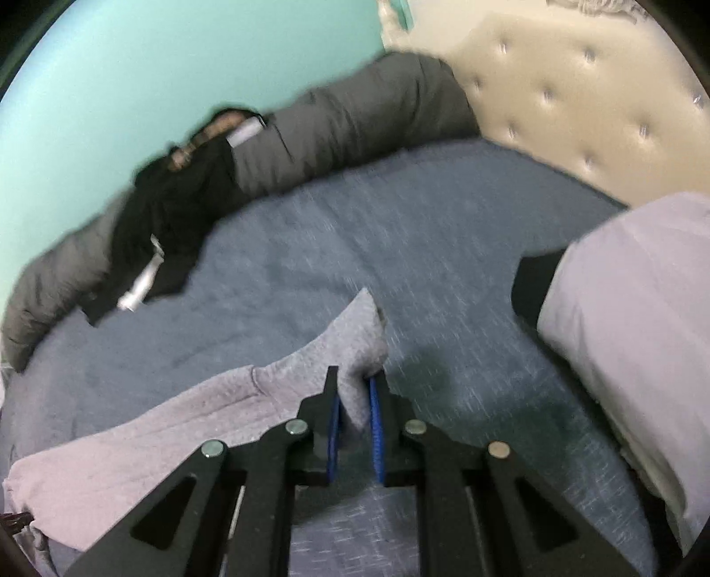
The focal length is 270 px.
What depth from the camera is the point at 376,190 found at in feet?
1.487

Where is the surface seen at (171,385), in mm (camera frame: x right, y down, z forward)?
(-215, 97, 259)

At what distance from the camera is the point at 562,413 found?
150 millimetres

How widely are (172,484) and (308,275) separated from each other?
0.302m

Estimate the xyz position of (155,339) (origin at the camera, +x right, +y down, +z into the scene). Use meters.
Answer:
(-0.293, 0.054, 0.324)

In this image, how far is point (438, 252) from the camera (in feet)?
1.013

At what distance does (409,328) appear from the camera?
9.74 inches

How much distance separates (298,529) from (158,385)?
0.800 feet

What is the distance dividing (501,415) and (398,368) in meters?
0.094

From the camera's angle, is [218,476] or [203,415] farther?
[203,415]

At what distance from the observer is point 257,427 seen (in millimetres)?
157

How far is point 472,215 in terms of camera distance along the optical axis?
33.8 cm

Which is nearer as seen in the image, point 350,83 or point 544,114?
point 544,114

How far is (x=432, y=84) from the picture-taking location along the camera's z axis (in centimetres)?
40.8

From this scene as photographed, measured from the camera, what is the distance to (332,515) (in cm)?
14.8

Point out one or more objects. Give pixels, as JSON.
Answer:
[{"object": "headboard", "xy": [577, 102]}]

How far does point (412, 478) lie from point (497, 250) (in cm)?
28.9

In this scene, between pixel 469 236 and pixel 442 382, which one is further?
pixel 469 236
